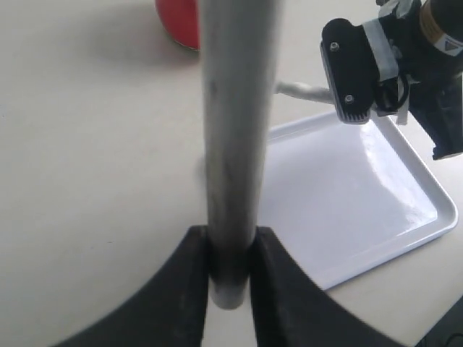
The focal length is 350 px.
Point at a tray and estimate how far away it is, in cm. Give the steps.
Location: (351, 199)
Edge pixels: (311, 117), (380, 264)
Size in pixels = sqrt((380 - 311)**2 + (264 - 117)**2) = 162 px
Actual size ~ 19.6 cm
Depth = focal length * actual size / size in pixels = 350 * 19.6 / 162 = 42.3 cm
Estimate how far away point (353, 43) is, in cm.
28.3
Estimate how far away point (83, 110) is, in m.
0.440
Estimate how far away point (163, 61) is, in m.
0.496
